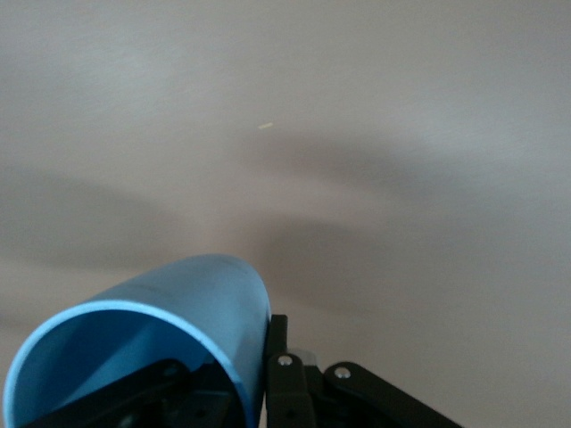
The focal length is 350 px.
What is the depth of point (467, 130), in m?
0.280
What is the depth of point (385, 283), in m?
0.312
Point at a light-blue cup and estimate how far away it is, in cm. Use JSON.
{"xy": [194, 309], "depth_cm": 10.4}
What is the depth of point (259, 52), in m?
0.253
